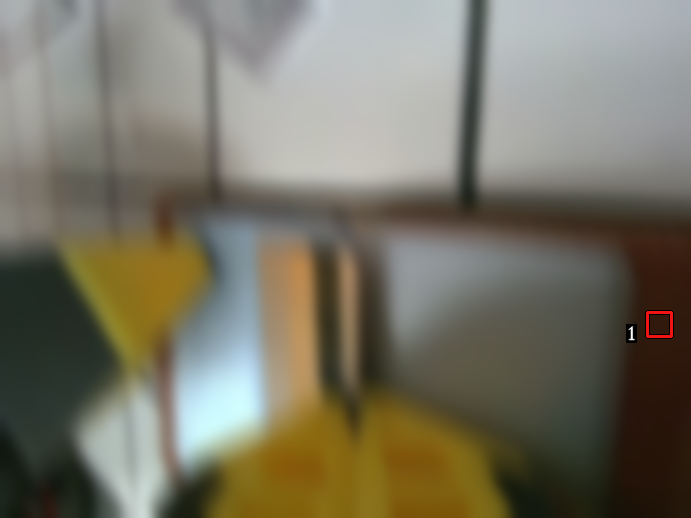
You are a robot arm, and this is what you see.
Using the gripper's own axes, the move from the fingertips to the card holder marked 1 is 4.6 centimetres to the right, 3.5 centimetres up and 1.5 centimetres back.
